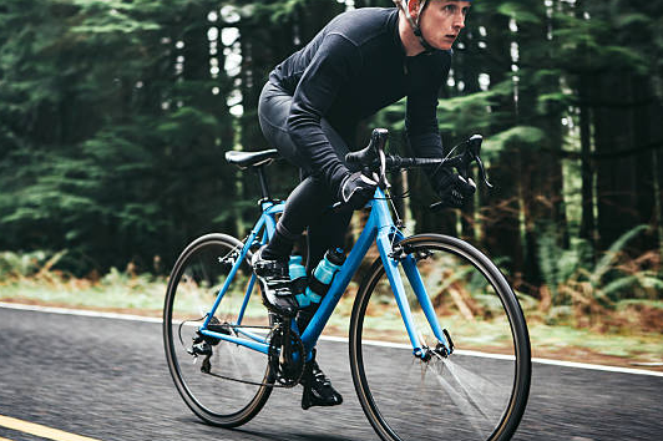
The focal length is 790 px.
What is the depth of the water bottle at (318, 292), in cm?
369.9
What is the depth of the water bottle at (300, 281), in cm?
378.3
